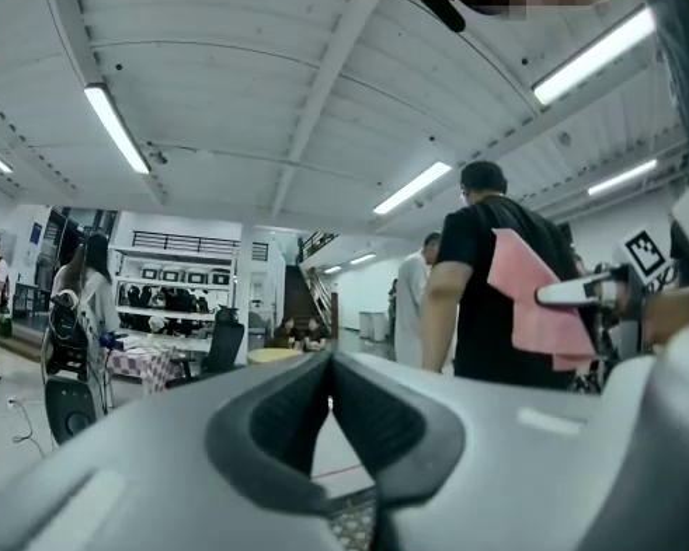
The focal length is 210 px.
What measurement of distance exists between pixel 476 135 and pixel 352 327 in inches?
191.24

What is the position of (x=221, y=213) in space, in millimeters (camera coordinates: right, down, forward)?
(-2050, -998, 3063)

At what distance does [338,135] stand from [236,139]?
1.082m

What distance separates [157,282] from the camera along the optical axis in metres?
2.235

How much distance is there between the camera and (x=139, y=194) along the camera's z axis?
2.429m

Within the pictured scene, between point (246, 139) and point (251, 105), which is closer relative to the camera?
point (251, 105)

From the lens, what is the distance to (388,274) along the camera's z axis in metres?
4.926

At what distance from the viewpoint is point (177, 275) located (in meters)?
2.401

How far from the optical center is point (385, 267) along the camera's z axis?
4.975 m

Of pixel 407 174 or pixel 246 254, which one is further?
pixel 246 254

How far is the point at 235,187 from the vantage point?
2.647m

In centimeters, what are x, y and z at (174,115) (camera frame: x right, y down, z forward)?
(-156.2, -145.2, 126.0)

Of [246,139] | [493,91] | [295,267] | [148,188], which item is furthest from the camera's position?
[295,267]

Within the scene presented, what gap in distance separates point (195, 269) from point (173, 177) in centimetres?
135.3

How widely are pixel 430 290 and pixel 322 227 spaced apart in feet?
10.990

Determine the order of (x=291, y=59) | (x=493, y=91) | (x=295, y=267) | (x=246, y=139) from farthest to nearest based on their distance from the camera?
(x=295, y=267) > (x=246, y=139) > (x=493, y=91) > (x=291, y=59)

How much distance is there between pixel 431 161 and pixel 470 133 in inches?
23.39

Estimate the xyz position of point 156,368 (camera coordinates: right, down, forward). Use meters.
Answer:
(-1.448, 0.784, 1.260)

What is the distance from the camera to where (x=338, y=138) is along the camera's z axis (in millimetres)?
1897

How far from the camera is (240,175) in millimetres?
2390

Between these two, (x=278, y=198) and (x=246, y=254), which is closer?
(x=278, y=198)

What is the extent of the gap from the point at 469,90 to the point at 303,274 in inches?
187.12

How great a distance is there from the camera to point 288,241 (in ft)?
16.994
